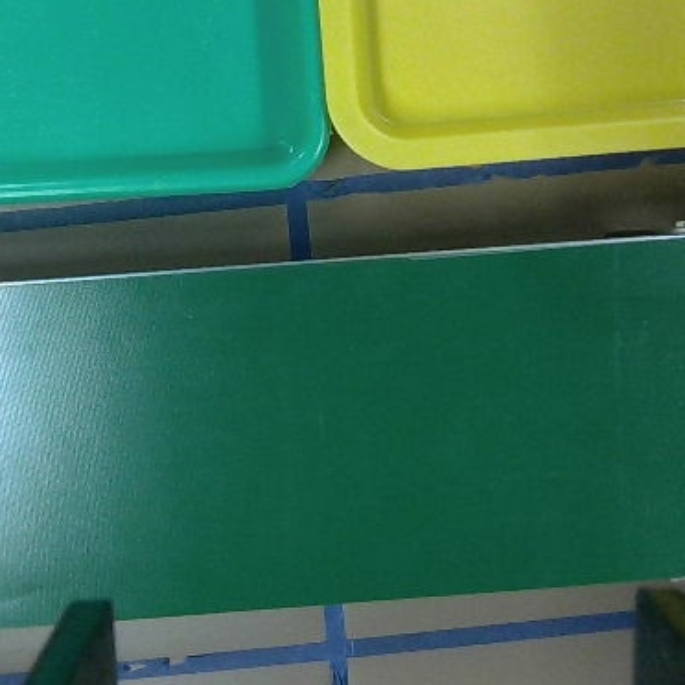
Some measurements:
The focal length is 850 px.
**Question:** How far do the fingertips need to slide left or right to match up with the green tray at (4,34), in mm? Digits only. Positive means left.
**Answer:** +160

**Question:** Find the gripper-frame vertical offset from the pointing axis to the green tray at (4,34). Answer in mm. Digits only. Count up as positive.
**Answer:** +166

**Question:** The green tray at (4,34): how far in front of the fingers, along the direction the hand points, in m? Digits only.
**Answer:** 0.271

